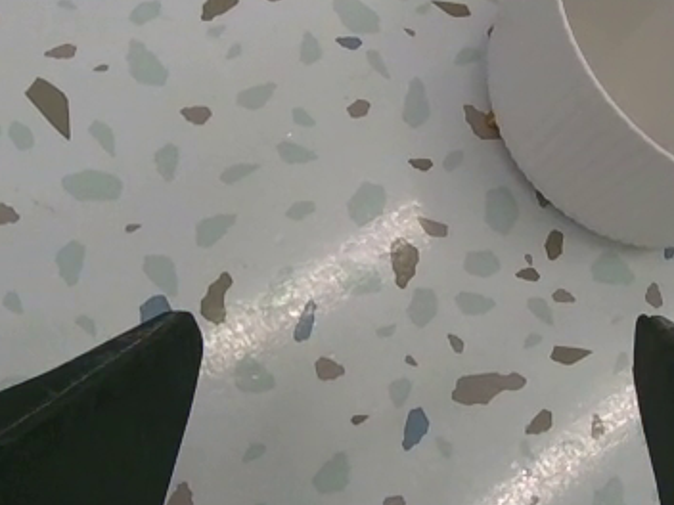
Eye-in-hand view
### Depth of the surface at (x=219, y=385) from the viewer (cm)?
28.0cm.

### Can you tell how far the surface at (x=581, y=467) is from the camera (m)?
It's 0.290m away.

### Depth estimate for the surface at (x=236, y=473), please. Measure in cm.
Depth: 27.3cm.

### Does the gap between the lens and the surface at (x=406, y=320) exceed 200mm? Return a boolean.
true

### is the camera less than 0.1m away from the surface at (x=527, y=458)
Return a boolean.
false

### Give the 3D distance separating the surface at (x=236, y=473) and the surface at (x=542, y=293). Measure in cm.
It's about 13.8cm.

